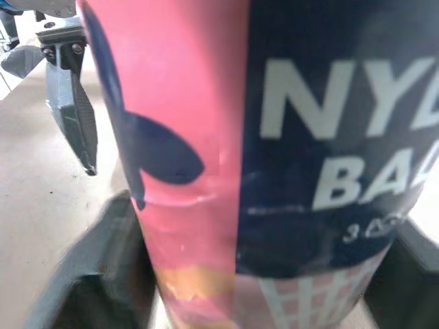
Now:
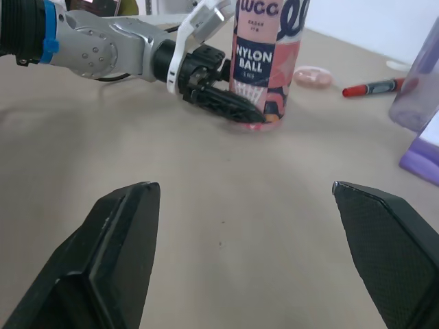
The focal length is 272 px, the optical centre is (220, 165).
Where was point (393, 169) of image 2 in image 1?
out of view
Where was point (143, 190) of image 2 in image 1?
on the gripper
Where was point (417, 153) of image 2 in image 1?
out of view
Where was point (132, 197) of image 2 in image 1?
on the gripper
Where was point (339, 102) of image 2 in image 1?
out of view
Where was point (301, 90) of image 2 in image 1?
out of view
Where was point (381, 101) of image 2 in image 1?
out of view
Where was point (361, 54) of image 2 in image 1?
out of view
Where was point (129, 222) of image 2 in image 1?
on the gripper
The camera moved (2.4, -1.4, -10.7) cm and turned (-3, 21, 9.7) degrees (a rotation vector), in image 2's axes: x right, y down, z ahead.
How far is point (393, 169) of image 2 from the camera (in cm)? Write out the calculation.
Same point in image 1: out of view, so can't triangulate
Depth ≈ 27.6 cm
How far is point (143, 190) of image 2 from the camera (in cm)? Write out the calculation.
Same point in image 1: it moves with the camera, so can't triangulate
Depth ≈ 7.9 cm
